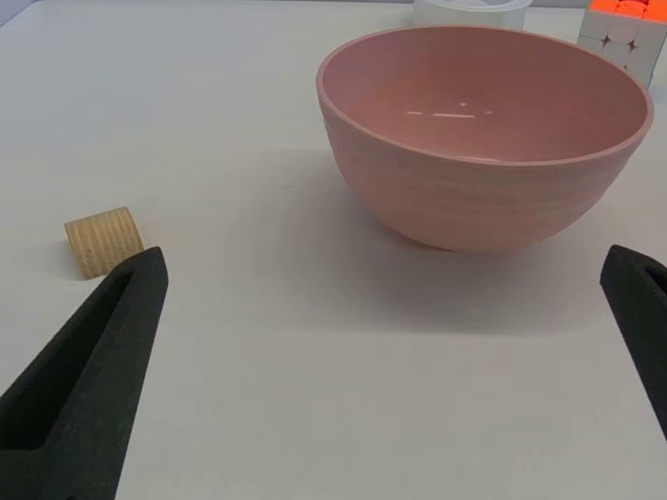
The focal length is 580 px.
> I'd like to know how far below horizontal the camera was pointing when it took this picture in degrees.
38
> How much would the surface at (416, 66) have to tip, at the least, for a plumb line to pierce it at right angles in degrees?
70
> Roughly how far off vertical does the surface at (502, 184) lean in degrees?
12
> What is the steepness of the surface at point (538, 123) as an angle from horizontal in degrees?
68
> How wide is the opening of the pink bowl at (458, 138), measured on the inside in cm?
14.1
